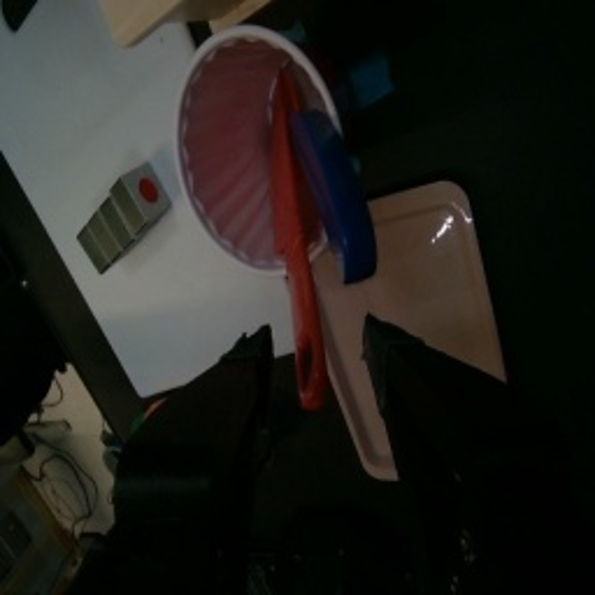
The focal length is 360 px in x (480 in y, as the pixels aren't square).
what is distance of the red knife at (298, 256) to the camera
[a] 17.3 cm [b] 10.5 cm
a
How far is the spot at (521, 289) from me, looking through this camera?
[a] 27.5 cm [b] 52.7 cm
a
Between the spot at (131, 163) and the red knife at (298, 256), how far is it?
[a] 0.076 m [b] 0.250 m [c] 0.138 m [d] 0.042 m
b
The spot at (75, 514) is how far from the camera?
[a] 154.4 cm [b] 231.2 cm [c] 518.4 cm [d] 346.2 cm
b
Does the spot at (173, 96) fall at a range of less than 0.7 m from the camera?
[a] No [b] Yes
b
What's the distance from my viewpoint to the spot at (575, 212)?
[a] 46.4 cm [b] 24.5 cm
b
